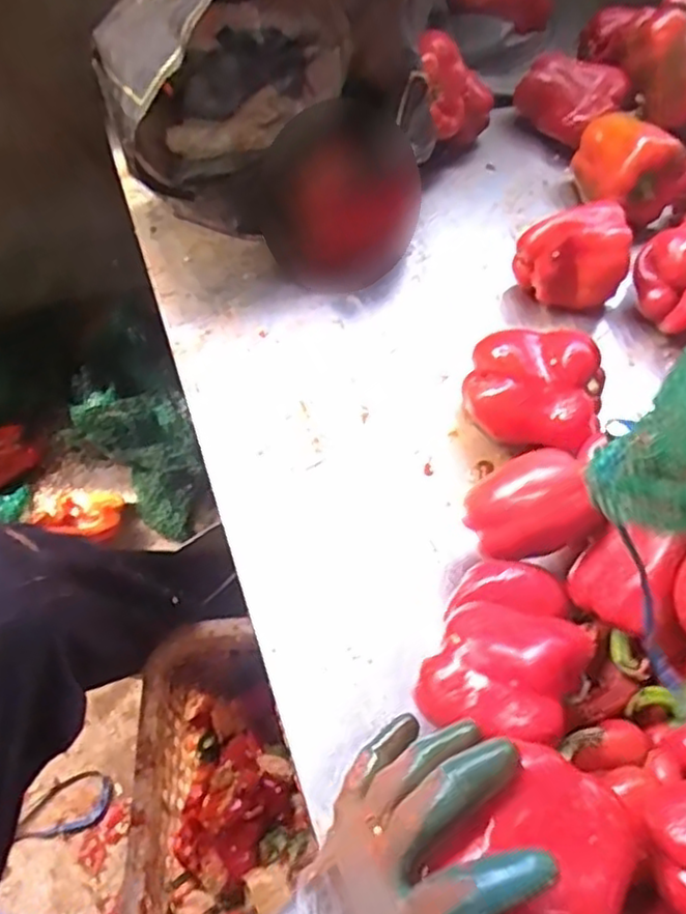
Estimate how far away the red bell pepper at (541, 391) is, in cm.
58.1
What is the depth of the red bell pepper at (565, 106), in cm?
79.6
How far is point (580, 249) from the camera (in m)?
0.63
